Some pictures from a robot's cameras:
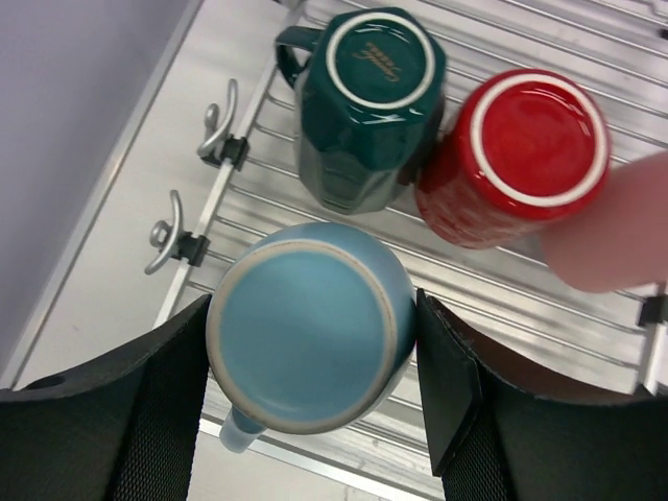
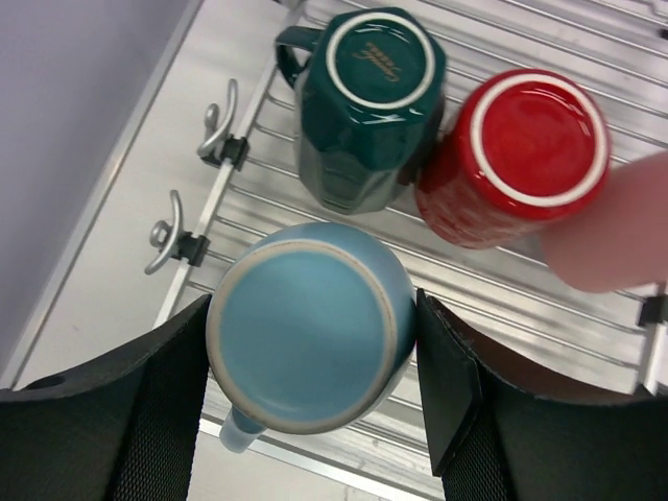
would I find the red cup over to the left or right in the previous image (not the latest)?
right
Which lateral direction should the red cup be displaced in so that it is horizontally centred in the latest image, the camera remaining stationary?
left
